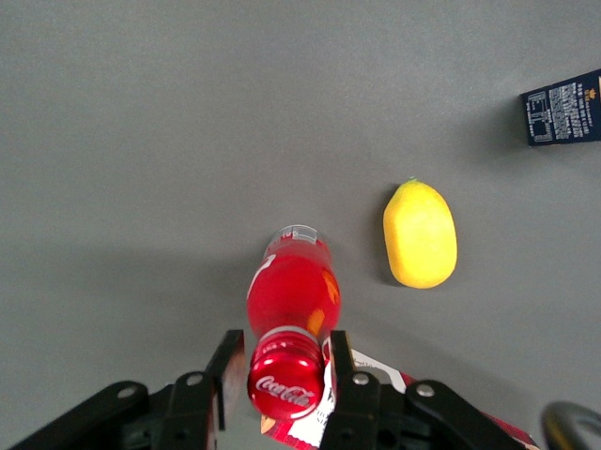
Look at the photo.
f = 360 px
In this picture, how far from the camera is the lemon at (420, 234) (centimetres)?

Estimated at 26.0 centimetres.

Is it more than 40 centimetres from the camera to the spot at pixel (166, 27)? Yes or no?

No

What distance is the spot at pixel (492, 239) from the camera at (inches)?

Depth: 12.1 inches.

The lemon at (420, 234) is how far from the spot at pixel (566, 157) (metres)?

It's about 0.153 metres.

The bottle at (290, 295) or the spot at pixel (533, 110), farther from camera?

The spot at pixel (533, 110).

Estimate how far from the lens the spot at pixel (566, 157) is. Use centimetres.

Roughly 29.7 centimetres.

